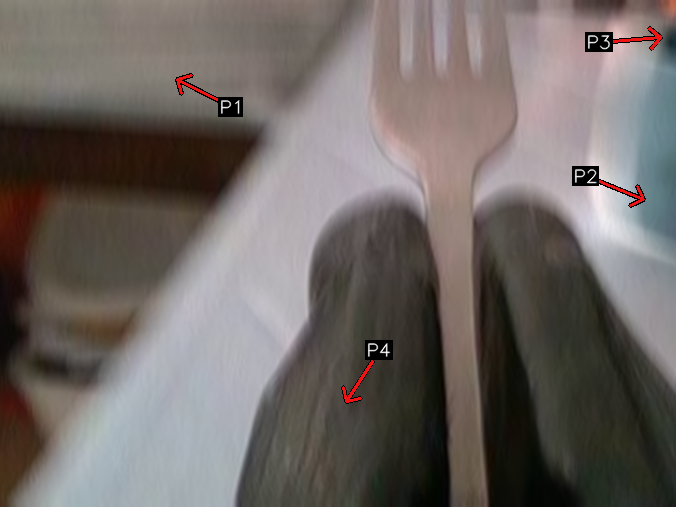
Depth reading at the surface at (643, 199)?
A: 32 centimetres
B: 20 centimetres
A
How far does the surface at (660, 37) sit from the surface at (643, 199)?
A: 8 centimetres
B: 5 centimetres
A
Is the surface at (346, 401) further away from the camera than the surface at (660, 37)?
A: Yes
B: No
B
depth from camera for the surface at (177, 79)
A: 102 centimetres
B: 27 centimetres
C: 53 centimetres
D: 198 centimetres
C
